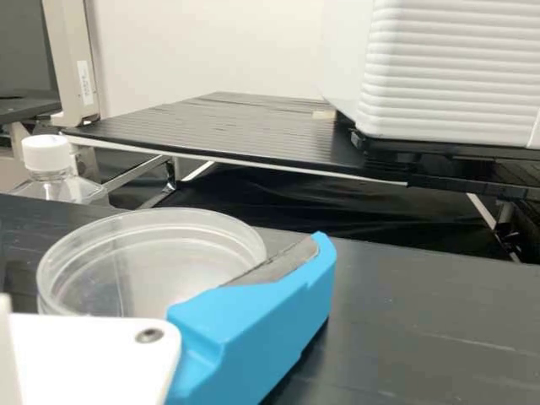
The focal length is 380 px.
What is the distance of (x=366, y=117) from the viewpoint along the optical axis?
31.4cm

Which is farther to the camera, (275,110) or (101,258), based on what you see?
(275,110)

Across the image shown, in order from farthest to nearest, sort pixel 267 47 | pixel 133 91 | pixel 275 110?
pixel 133 91 > pixel 267 47 > pixel 275 110

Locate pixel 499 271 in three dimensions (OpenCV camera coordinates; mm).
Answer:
(122, 37, 204)

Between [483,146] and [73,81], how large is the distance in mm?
451

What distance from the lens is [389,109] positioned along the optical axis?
0.298 metres

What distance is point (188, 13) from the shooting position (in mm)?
1190

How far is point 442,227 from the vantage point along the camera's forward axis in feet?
2.219

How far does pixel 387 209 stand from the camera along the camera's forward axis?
0.752 m

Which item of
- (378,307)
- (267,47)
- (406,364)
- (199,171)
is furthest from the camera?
(267,47)

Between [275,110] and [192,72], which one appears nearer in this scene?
[275,110]

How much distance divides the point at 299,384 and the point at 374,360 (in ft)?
0.101

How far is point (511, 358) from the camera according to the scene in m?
0.145

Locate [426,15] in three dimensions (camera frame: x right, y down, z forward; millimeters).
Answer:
(112, -133, 273)

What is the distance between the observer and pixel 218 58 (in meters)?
1.223

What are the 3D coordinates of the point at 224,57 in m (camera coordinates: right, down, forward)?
(-0.143, -0.460, 1.216)

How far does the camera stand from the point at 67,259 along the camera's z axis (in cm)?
16.8

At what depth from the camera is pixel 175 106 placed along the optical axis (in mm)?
720

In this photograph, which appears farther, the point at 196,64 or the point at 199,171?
the point at 196,64

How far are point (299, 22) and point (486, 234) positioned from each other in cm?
79.9

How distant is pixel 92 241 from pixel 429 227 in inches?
24.29

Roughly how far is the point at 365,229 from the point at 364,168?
306 millimetres

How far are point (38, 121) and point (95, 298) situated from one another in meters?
0.425
